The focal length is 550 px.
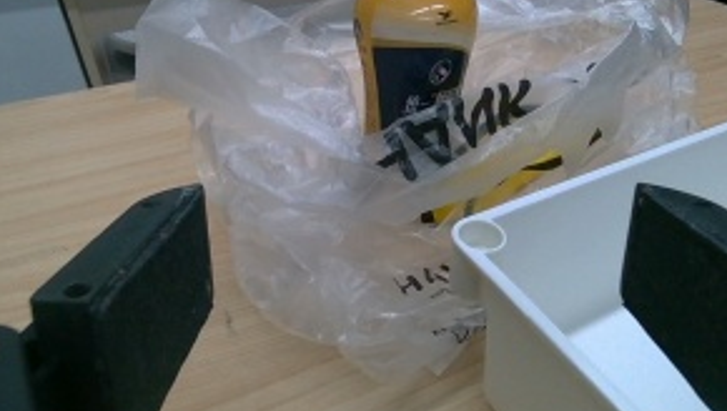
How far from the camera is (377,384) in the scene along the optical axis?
9.38 inches

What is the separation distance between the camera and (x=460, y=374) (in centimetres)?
24.0

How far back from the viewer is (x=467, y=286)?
19.4 centimetres

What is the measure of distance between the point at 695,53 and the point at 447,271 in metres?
0.419

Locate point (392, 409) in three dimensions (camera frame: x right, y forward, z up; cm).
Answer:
(1.2, 22.9, -8.5)

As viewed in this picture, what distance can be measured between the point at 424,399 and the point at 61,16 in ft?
4.370

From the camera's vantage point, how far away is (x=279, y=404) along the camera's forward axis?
23.2 centimetres

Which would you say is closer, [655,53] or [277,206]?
[277,206]

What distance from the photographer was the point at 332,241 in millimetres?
232

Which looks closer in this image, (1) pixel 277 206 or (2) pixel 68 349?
(2) pixel 68 349

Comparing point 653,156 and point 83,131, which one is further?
point 83,131

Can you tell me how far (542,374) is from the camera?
17.3cm

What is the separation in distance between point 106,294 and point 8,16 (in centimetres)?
141.7

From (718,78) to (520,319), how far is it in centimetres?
42.1

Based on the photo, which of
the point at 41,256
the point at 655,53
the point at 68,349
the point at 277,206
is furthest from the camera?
the point at 41,256

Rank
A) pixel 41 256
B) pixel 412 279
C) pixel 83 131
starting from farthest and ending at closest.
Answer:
pixel 83 131
pixel 41 256
pixel 412 279

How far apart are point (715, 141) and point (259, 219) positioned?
0.206 metres

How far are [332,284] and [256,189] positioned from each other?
1.97 inches

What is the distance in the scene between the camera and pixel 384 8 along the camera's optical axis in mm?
240

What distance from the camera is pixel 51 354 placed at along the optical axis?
6.5 centimetres

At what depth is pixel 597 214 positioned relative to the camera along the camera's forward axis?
227 mm

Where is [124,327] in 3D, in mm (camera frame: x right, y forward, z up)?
(-30, 69, -15)

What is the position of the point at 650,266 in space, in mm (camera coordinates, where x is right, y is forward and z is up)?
(48, 91, -10)
